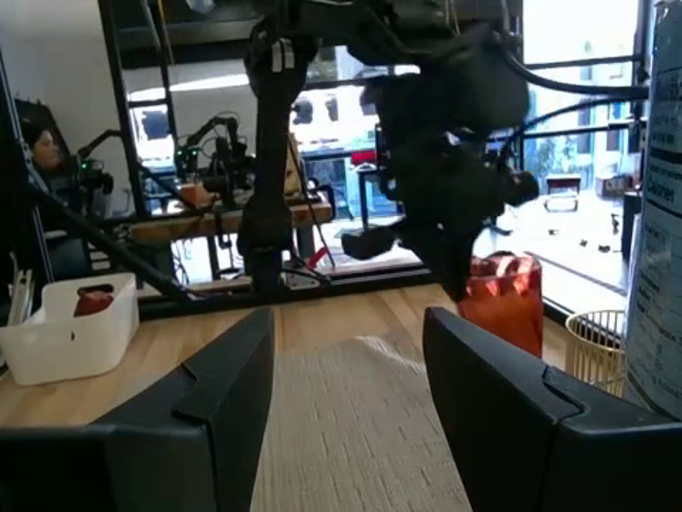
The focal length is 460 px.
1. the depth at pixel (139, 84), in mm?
2693 millimeters
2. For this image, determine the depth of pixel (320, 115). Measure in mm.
3469 millimeters
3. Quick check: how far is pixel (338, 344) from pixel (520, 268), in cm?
25.2 centimeters
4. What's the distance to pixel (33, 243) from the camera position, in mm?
672 millimeters
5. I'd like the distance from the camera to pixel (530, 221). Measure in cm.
364.7 centimeters
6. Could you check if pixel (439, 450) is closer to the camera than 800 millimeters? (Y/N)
Y
